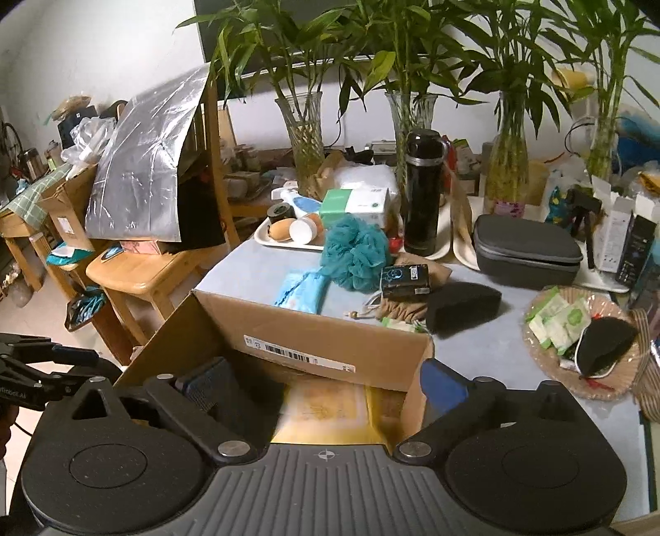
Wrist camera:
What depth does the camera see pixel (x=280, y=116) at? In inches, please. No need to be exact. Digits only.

47

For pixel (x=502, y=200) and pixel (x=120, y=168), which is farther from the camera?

pixel (x=120, y=168)

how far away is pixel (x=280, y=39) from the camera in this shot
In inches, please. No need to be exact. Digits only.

19

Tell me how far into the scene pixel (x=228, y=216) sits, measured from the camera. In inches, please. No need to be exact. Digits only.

37

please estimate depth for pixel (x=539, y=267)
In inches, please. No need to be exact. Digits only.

16

